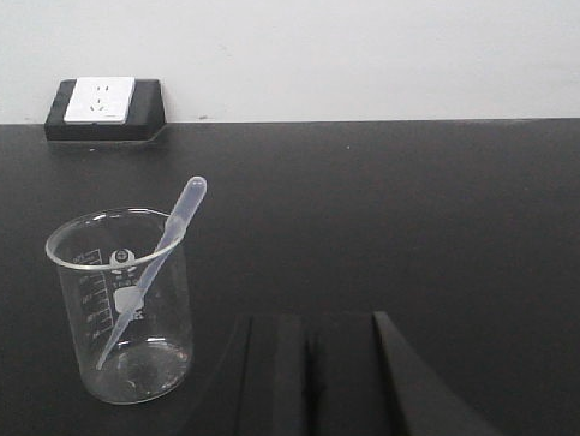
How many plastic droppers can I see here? One
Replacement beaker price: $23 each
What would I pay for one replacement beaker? $23
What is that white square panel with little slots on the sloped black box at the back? It's an electrical power outlet.
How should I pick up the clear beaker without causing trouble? Grip it gently around its sides and keep it upright so the dropper doesn't fall out.
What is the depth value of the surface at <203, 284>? About 47.0cm.
